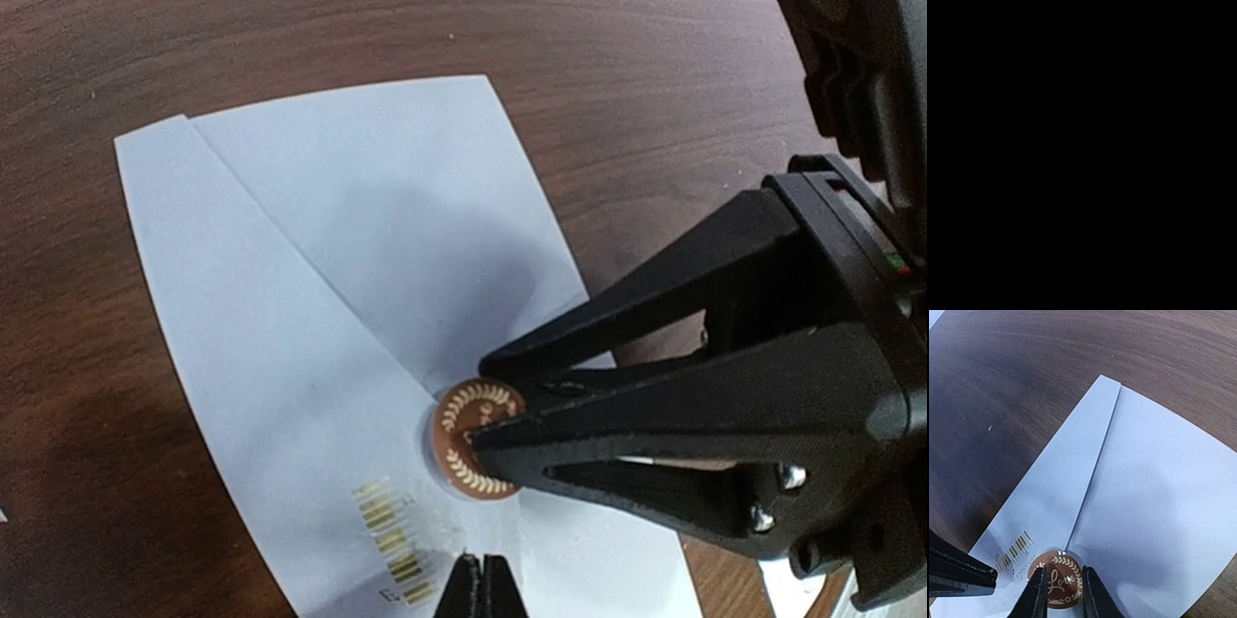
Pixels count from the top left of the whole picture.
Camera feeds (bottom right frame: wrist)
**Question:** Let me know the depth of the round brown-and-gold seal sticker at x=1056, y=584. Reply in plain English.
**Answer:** The round brown-and-gold seal sticker at x=1056, y=584 sits about 9 centimetres away.

